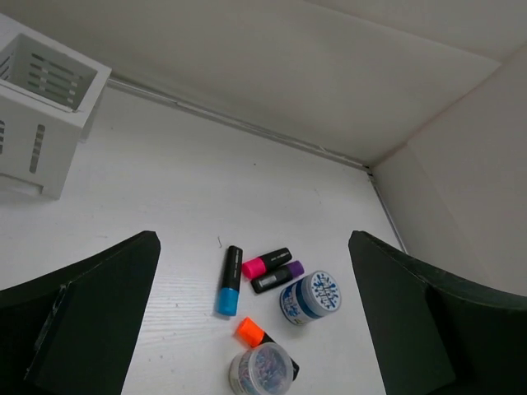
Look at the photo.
Sideways, where's the white slatted basket at column 52, row 85 compared to the fingertips?
left by 9.1 in

How far left/right must the TCP travel to sit in line with the blue-ended marker at column 227, row 304?
left by 1.7 in

The round cylinder at column 311, row 298 — how far ahead of the fingertips along the approach axis?
~3.8 in

